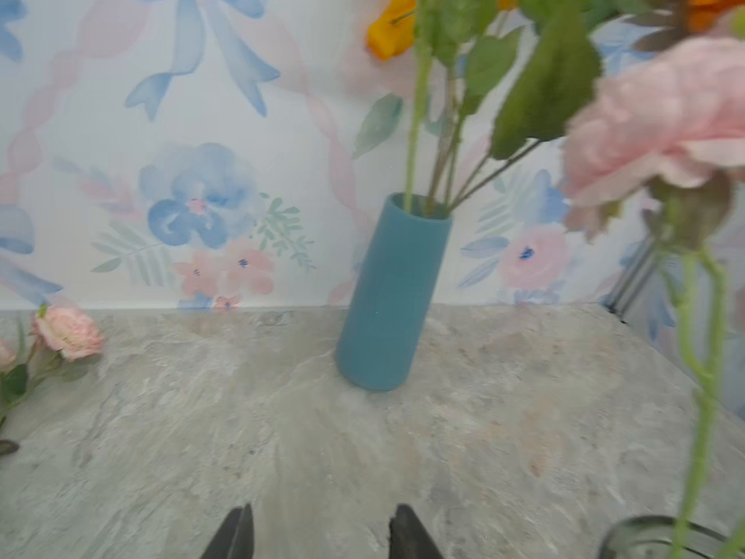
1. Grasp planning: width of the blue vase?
Roughly 8.3 cm.
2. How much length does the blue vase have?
Roughly 22.3 cm.
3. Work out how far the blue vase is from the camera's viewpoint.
Roughly 40.2 cm.
